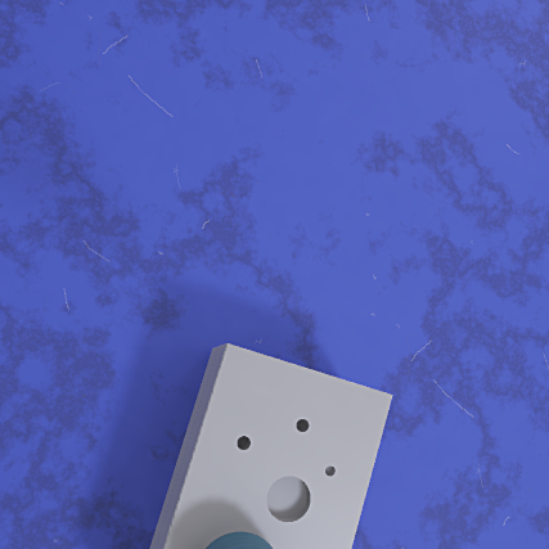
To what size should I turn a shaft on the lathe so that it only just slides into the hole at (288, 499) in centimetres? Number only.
1.9
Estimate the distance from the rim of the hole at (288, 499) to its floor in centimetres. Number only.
0.7
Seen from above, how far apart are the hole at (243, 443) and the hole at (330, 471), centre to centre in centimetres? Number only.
4.0
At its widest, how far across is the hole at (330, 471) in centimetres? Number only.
0.5
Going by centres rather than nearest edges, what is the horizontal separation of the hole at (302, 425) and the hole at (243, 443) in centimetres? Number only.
2.7
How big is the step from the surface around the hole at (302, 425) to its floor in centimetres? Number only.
0.9
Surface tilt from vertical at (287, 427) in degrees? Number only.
90
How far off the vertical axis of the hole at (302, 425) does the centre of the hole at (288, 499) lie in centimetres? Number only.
3.2
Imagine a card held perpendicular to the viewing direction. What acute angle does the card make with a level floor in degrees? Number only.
13
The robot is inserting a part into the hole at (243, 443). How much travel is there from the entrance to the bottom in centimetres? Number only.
1.0
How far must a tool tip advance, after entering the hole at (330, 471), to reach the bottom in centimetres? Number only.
0.4
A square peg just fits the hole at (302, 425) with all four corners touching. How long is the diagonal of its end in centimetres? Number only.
0.6
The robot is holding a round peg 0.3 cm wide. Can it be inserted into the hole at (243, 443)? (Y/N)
Y.
